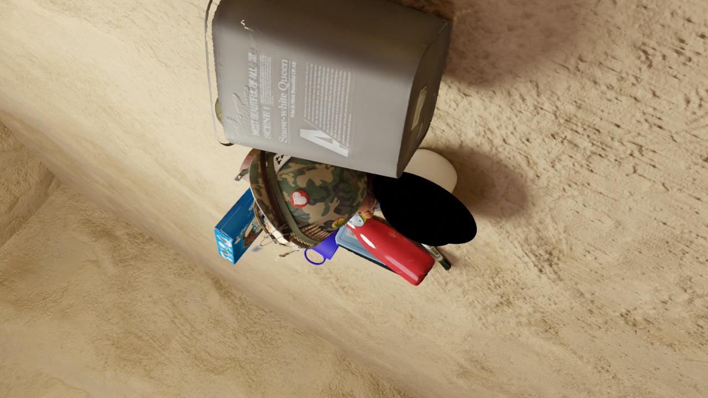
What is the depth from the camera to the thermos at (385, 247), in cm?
110.0
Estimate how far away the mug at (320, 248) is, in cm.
127.5
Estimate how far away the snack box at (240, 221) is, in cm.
126.7
